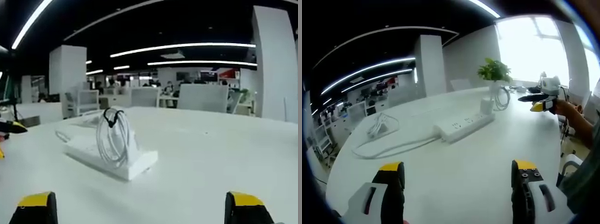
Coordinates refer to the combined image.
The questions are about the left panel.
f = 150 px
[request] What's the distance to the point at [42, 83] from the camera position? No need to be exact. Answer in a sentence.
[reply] It's roughly 4.4 m from the lens.
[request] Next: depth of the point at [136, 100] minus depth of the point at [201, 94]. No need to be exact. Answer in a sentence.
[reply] I'd say 0.9 m.
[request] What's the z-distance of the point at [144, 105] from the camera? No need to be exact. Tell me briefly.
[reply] 2.1 m, roughly.
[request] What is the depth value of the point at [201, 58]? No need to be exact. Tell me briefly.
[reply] Somewhere near 4.8 m.
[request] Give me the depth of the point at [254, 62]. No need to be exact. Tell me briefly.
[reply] Around 3.8 m.
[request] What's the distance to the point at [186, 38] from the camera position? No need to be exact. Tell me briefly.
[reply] Depth: 4.3 m.
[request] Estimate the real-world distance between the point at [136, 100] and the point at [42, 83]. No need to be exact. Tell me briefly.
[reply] About 4.3 m apart.
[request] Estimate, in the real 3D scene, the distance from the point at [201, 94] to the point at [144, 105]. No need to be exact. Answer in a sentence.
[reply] I'd say 1.0 m.
